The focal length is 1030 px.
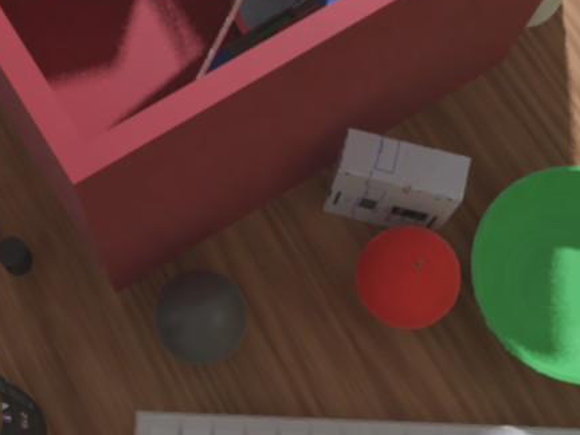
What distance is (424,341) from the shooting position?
64.7 cm

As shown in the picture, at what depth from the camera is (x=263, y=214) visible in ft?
2.170

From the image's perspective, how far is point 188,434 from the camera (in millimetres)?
603

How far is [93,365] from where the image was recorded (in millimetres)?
626

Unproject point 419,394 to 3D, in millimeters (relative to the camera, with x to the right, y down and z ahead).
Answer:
(79, 108, 637)

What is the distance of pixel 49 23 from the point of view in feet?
2.243

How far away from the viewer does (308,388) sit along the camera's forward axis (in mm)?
633

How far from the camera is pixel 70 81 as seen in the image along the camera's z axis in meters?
0.673

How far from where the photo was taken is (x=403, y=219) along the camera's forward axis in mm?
643

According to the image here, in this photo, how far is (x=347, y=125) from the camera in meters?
0.610
